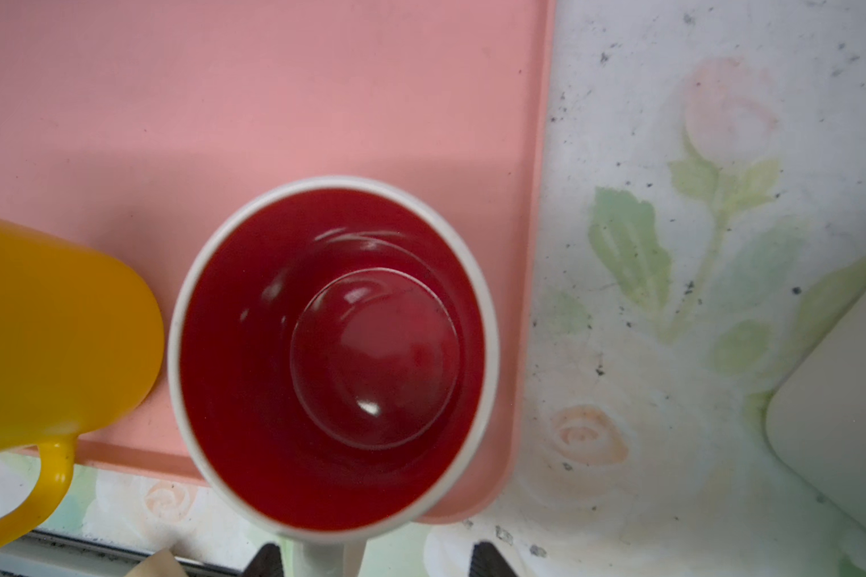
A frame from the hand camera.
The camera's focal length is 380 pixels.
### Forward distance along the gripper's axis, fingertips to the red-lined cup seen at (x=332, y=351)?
84 millimetres.

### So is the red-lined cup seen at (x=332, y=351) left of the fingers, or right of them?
Easy: left.

